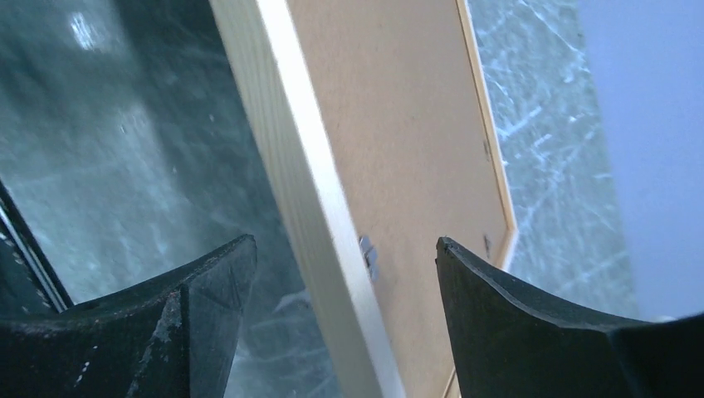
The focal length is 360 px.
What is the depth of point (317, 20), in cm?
17.0
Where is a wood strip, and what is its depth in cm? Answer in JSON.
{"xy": [255, 24], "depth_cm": 11.9}
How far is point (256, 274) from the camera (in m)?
0.270
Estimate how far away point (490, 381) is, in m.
0.086
